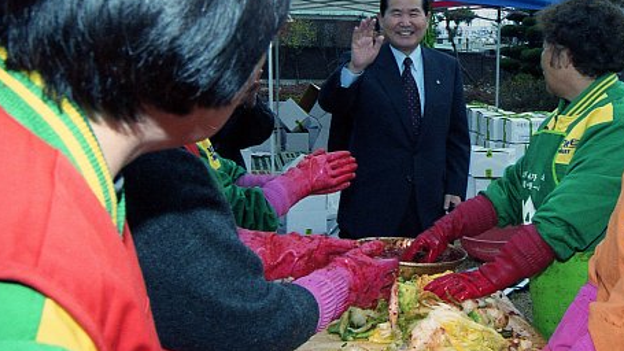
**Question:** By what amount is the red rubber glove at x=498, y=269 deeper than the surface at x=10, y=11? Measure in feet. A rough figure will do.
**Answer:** about 4 ft

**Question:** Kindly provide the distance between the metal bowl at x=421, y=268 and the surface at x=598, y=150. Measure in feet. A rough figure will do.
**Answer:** about 2 ft

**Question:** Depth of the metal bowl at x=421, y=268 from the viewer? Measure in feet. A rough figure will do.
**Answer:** about 8 ft

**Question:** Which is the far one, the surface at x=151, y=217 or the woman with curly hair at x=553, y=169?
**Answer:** the woman with curly hair at x=553, y=169

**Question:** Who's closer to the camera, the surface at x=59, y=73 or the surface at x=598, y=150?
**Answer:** the surface at x=59, y=73

